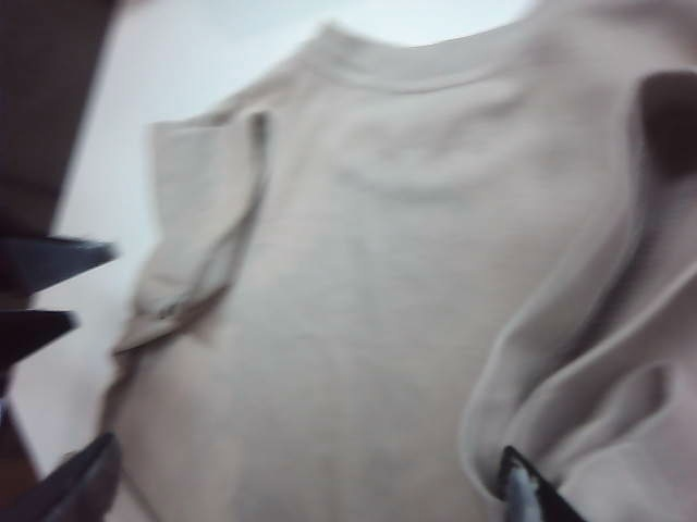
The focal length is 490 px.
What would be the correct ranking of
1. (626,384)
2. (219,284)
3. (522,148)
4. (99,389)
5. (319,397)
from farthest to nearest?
(99,389), (219,284), (319,397), (522,148), (626,384)

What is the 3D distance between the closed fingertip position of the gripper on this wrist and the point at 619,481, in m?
0.108

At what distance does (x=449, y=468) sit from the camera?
0.198m

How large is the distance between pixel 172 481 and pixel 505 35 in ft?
1.129

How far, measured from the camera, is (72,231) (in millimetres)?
670

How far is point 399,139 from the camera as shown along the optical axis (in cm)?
25.9

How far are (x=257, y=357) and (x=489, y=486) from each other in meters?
0.167

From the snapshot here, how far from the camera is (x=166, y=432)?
1.209 feet

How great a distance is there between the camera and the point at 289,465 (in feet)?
0.869

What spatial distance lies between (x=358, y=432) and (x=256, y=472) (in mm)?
85

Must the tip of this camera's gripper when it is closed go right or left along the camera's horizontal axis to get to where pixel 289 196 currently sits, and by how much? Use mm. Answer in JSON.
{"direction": "left", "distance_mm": 34}

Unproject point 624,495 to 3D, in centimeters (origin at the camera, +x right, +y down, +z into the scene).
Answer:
(8.0, 7.0, 14.7)

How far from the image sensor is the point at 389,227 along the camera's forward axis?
251mm

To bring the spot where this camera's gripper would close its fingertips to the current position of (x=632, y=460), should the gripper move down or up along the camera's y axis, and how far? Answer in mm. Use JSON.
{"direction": "down", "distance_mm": 23}

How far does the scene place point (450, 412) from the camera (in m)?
0.203

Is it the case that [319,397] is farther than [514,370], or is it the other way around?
[319,397]

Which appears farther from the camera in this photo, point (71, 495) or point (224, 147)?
point (224, 147)

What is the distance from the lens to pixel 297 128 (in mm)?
331

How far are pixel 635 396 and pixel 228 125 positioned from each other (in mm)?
348

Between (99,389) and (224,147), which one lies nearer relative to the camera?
(224,147)

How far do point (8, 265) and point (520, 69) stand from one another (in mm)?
329

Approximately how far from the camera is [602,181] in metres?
0.180

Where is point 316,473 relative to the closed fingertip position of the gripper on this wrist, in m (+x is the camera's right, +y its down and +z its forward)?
(-0.010, 0.070, 0.154)

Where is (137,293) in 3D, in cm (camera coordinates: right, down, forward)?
(-17.2, 2.7, 39.5)

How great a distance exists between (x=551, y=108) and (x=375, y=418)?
155mm

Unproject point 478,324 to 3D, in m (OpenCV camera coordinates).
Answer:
(0.051, 0.027, 0.203)

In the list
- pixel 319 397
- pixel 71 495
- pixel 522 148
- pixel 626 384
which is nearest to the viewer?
pixel 71 495
